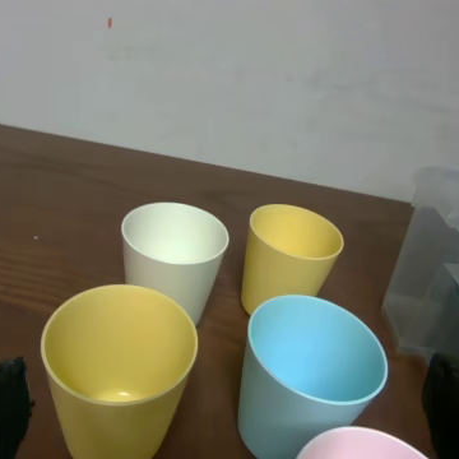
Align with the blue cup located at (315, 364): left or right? right
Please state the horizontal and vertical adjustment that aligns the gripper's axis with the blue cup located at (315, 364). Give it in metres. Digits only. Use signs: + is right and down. [0.064, 0.126]
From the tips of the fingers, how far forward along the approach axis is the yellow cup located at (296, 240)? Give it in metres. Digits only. 0.247
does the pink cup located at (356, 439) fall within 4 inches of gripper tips No.
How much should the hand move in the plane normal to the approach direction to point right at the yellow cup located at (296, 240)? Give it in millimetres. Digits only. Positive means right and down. [68, 93]
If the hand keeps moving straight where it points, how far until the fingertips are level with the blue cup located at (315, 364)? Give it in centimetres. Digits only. 13.5
